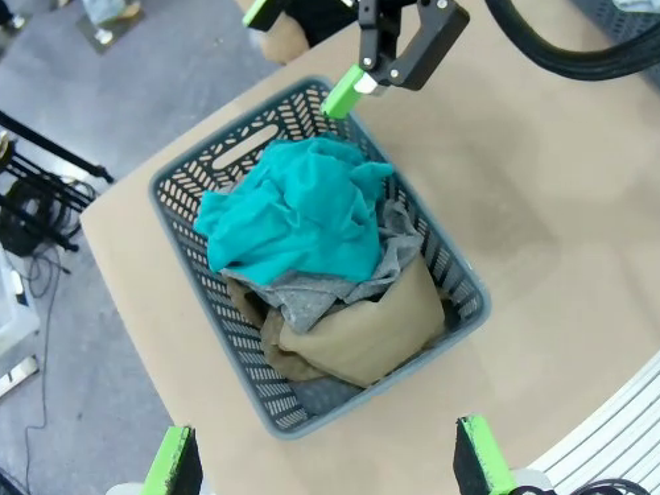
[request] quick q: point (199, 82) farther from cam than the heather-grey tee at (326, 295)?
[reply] yes
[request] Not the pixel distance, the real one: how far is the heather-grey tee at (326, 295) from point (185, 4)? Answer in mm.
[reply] approx 1932mm
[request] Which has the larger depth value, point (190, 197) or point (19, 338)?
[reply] Looks like point (19, 338).
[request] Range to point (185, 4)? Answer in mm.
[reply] 1853mm.
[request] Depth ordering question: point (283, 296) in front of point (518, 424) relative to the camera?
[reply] yes
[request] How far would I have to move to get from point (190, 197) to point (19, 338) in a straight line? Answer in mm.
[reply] Best guess: 1469mm.
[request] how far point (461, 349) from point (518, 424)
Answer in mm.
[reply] About 107mm.
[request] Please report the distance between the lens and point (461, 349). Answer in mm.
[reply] Looks like 503mm.
